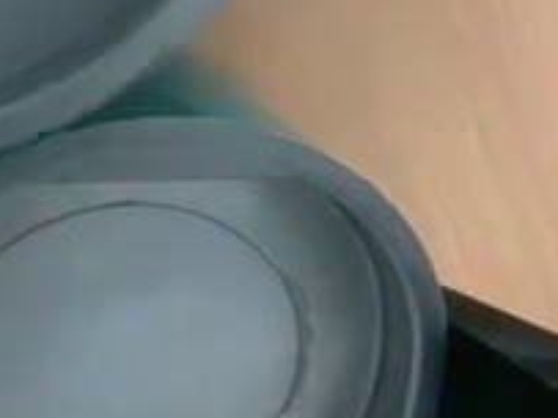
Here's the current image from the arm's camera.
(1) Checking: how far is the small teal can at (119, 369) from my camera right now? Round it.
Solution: That's 10 cm.
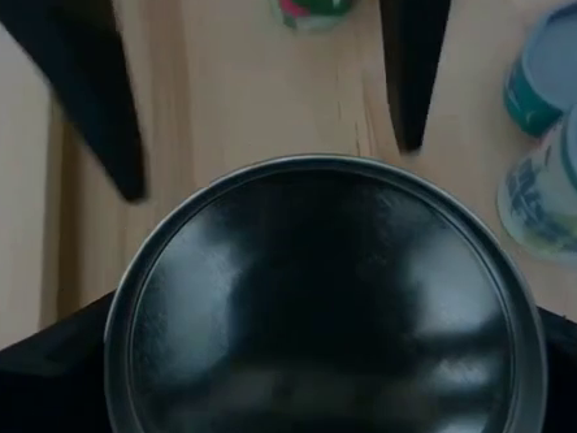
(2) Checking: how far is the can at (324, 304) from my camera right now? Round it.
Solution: That's 6 cm.
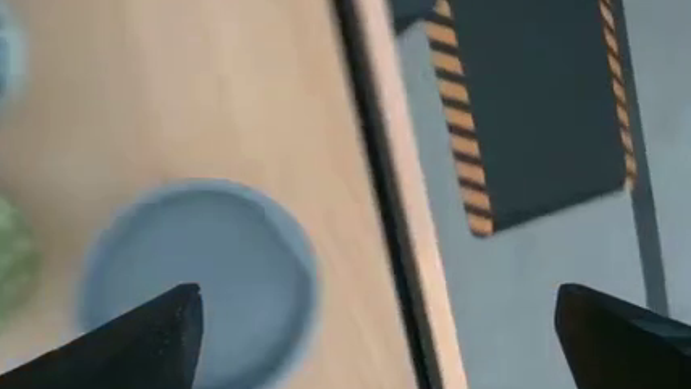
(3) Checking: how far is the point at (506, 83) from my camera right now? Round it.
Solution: That's 118 cm.
